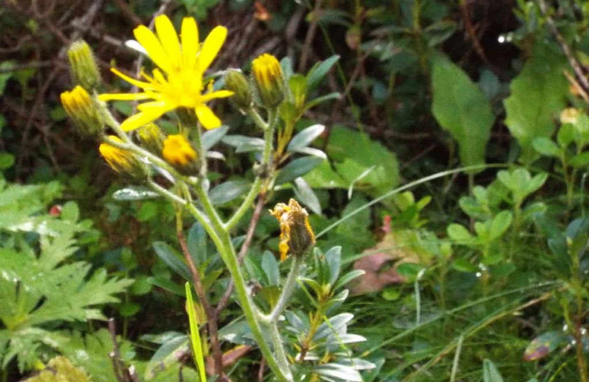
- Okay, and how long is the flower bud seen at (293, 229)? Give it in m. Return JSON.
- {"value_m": 0.015}
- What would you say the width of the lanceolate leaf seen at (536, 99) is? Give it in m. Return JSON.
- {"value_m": 0.025}
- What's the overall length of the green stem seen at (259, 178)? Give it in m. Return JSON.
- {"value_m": 0.034}
